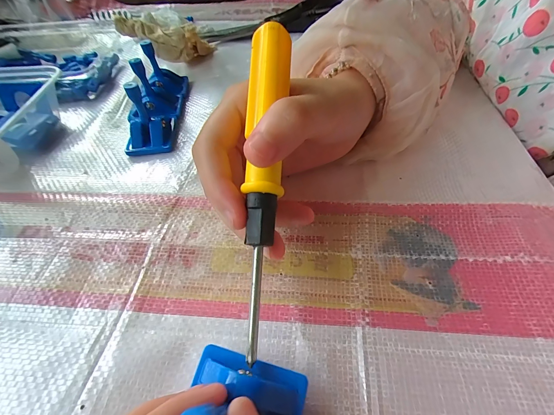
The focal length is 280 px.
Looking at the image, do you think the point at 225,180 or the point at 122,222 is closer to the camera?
the point at 225,180

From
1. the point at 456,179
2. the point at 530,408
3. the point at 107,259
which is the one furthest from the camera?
the point at 456,179

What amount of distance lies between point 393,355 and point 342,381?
25 mm

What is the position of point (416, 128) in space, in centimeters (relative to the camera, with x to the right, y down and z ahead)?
(8.8, -5.0, 17.9)

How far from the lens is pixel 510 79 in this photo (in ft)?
0.709

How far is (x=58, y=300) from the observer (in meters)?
0.144

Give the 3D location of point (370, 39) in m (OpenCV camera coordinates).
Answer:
(0.051, -0.092, 0.155)

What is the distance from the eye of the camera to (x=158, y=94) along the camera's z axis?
0.808ft

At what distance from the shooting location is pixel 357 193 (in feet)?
0.590

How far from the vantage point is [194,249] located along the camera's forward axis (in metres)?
0.156

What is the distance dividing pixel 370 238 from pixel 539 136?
0.538 feet

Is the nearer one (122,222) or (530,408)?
(530,408)

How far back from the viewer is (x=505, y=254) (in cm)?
14.6

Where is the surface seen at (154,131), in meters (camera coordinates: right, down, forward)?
(-0.094, -0.059, 0.218)

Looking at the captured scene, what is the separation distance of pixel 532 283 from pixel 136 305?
0.632ft

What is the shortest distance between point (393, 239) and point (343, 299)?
0.046 meters

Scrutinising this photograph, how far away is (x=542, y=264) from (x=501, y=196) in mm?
46

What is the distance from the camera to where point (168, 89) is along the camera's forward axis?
25.9 cm

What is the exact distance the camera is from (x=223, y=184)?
115 mm

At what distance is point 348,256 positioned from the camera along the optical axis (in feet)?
0.496

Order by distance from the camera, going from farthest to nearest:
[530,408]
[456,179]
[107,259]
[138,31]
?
[138,31]
[456,179]
[107,259]
[530,408]

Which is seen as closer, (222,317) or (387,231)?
(222,317)

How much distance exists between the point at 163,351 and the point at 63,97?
27.2cm
